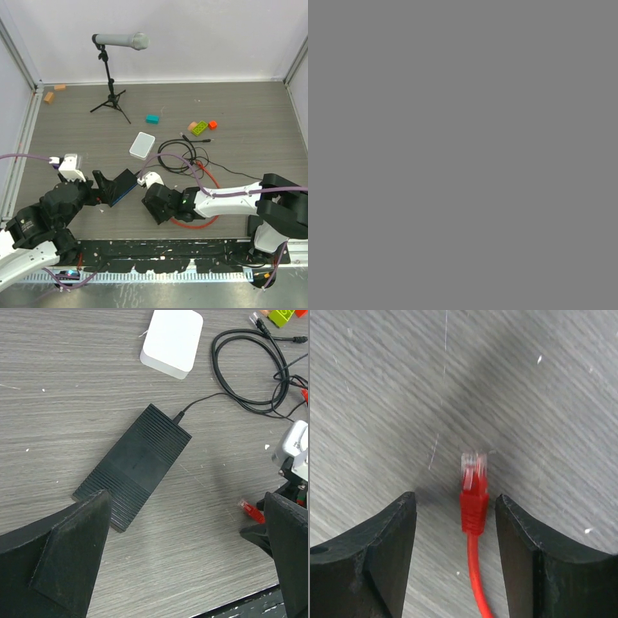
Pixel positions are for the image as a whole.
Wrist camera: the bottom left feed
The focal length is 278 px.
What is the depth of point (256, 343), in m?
0.463
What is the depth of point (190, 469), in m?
0.361
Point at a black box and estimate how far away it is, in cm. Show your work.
Location: (135, 464)
Opposite edges: (110, 449), (158, 485)
Size in the image = sqrt((158 - 110)**2 + (485 - 449)**2) = 60 px
Physical size ~ 6.5 cm
Distance from the camera = focal length * physical size / size in the image = 278 * 6.5 / 60 = 30.1 cm
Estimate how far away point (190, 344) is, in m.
0.379
